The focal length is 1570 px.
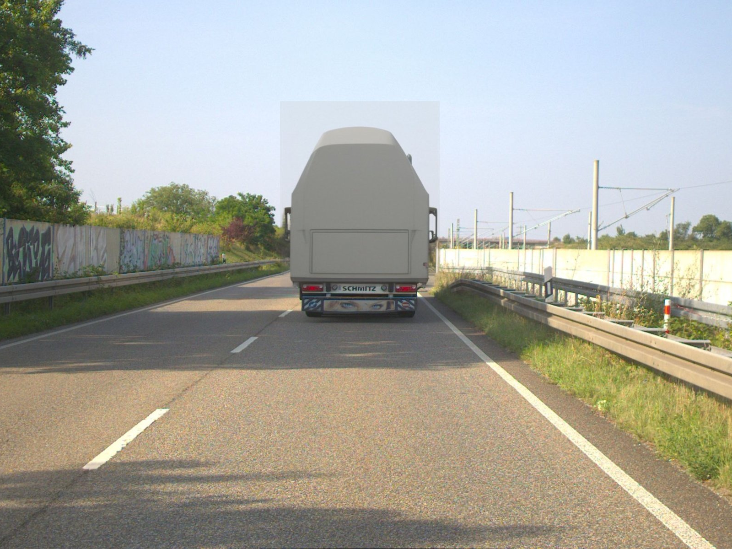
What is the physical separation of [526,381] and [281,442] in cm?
632

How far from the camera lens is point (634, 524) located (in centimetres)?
850

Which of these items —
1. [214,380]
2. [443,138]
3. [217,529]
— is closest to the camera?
[217,529]

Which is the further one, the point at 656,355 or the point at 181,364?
the point at 181,364

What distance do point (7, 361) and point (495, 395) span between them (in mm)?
7248

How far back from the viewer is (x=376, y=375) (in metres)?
18.6

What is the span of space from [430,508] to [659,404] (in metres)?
5.33

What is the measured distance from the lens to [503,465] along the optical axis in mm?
11001

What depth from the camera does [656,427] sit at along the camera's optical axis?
1247 centimetres

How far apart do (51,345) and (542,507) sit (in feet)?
50.6

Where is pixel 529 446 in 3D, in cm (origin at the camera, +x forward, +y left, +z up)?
(1200, -125, -131)

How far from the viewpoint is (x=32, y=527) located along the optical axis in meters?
8.38

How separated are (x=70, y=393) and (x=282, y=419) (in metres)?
3.14

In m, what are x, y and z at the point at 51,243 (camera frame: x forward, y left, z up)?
(42.62, 8.55, 0.84)

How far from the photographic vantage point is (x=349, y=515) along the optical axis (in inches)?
352

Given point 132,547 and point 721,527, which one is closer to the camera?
point 132,547

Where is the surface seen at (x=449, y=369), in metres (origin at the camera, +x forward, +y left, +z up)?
(19.64, -1.04, -1.19)

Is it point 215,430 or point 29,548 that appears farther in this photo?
point 215,430

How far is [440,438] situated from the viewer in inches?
495

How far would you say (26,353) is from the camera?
21651 mm

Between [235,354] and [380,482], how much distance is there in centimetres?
1189

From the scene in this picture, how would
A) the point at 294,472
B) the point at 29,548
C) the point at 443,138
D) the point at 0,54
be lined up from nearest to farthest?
the point at 29,548, the point at 294,472, the point at 0,54, the point at 443,138

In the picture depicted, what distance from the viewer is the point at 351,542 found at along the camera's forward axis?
26.4ft
